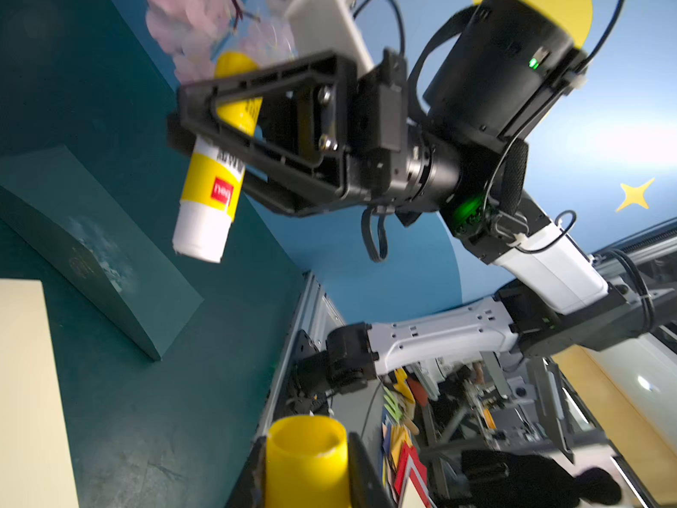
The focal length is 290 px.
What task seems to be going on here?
Robot arms seem to be handling a glue stick, perhaps taking its cap off or putting it on.

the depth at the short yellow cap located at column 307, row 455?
70mm

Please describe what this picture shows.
A black robotic gripper holds a yellow and white glue stick above a dark green surface, with a yellow cylindrical piece at the bottom edge, another robot arm behind, and a blue wall with a yellow star.

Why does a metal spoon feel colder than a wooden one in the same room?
Metal conducts heat away from your hand faster than wood does.

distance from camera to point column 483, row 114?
202mm

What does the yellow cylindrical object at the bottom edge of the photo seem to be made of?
Plastic

